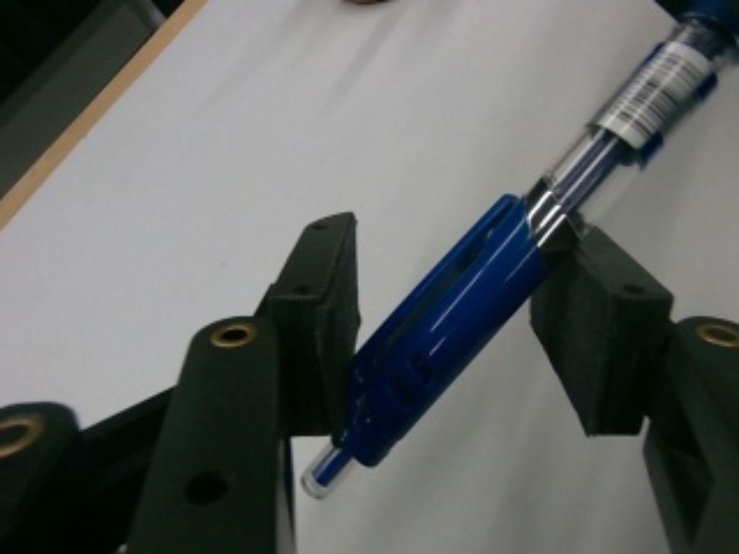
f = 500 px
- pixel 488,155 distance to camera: 19.4 cm
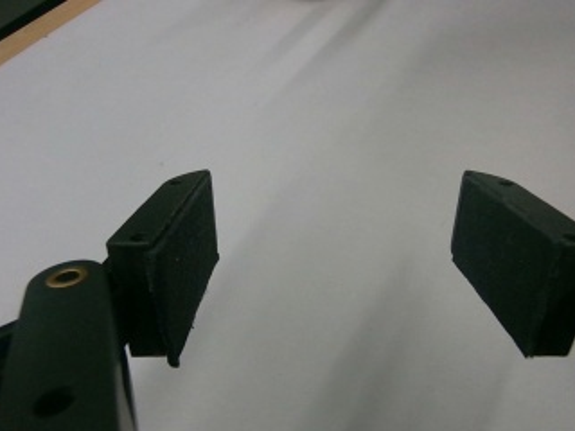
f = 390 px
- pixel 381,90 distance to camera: 22.3 cm
